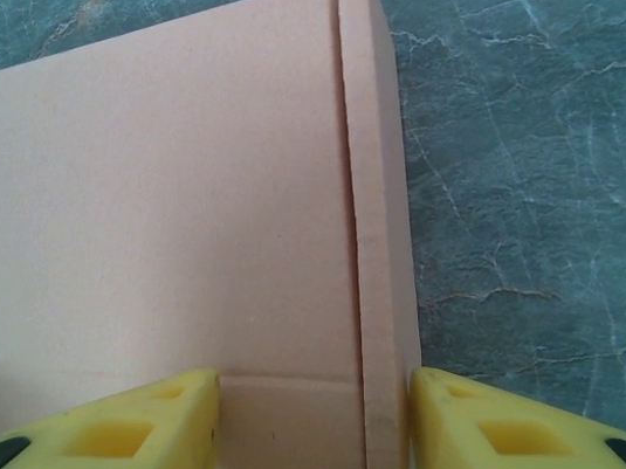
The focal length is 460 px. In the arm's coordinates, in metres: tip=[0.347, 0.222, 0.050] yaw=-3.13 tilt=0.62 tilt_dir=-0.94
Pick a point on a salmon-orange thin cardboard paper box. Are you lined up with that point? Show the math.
Salmon-orange thin cardboard paper box: pixel (171, 198)
Going straight down, the gripper lands at: (316, 390)
Gap right in the image ~ -0.031 m
Gap up in the image ~ 0.040 m
Image right, in the arm's axes = (cos(yaw), sin(yaw)) = (cos(-3.13), sin(-3.13)) = (-1.000, -0.012)
Image up, in the arm's axes = (-sin(yaw), cos(yaw)) = (0.012, -1.000)
Move = gap right * image right + gap up * image up = -0.031 * (-1.000, -0.012) + 0.040 * (0.012, -1.000) = (0.031, -0.040) m
New position = tip + move = (0.347, 0.222) + (0.031, -0.040) = (0.378, 0.182) m
Distance to move = sqrt(0.031**2 + (-0.040)**2) = 0.051 m
Lined up (within 0.02 m)? 0.051 >= 0.02, so no
